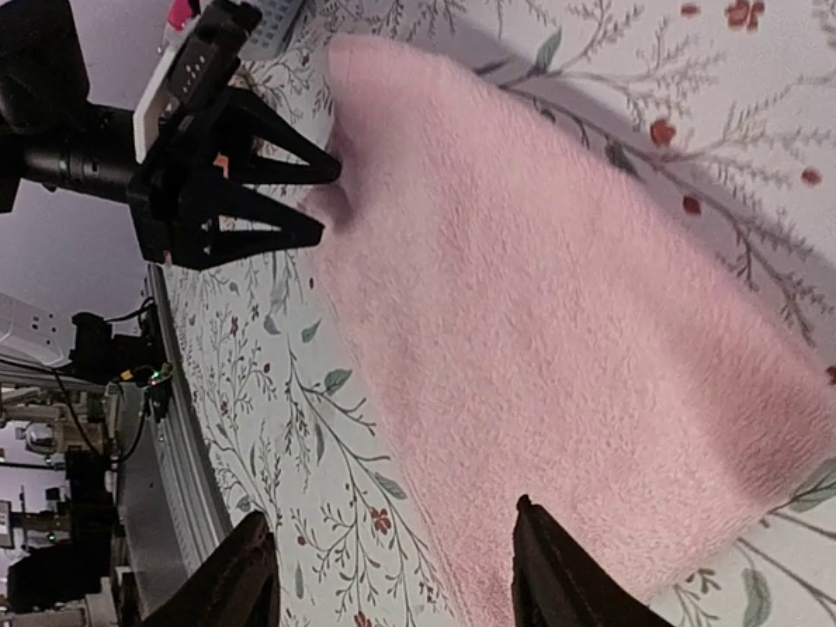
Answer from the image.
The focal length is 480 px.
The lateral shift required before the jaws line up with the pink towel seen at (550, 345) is 5.9 centimetres right.
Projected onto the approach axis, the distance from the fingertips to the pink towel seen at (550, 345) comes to 8.2 centimetres.
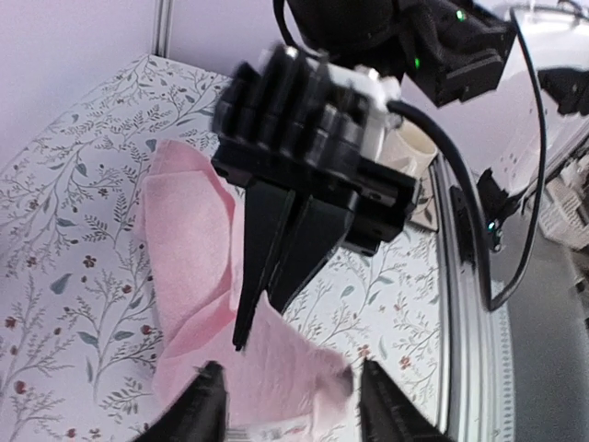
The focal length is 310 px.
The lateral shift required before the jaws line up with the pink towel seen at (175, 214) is 15.5 centimetres left.
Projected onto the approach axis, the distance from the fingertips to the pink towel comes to 29.6 centimetres.
